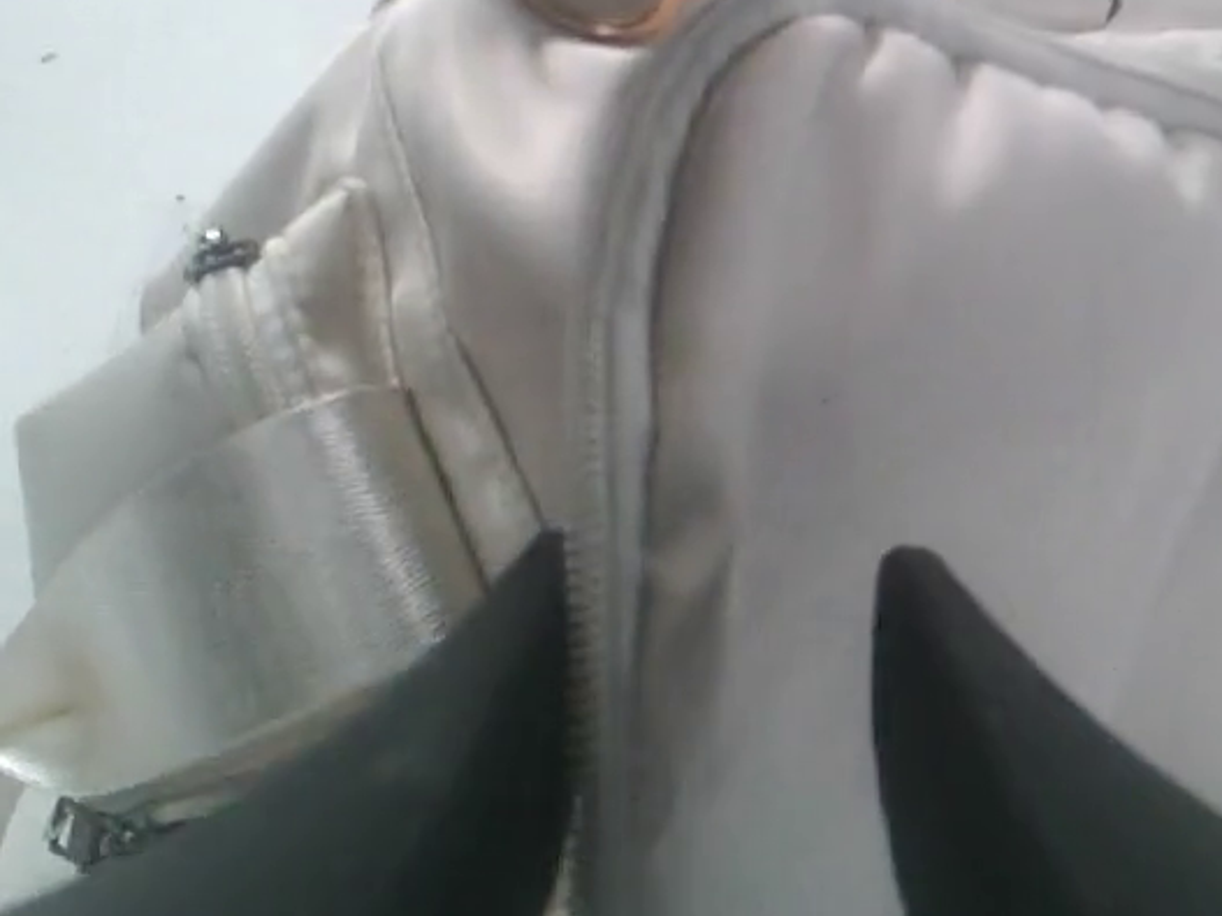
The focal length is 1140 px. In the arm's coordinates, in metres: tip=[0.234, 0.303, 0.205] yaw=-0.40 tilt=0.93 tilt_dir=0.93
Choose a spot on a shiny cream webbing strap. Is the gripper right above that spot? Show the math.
Shiny cream webbing strap: at (274, 576)
Spot straight below the gripper: (473, 843)
Gap right in the image ≈ -0.048 m
Gap up in the image ≈ 0.014 m
Image right, in the arm's axes = (cos(yaw), sin(yaw)) = (cos(-0.40), sin(-0.40)) = (0.921, -0.389)
Image up, in the arm's axes = (-sin(yaw), cos(yaw)) = (0.389, 0.921)
Move = gap right · image right + gap up · image up = -0.048 · (0.921, -0.389) + 0.014 · (0.389, 0.921) = (-0.039, 0.032) m
New position = tip + move = (0.234, 0.303) + (-0.039, 0.032) = (0.195, 0.335) m
Length of the move = √((-0.039)² + 0.032²) = 0.050 m
Lined up (within 0.02 m)? 0.050 ≥ 0.02, so no
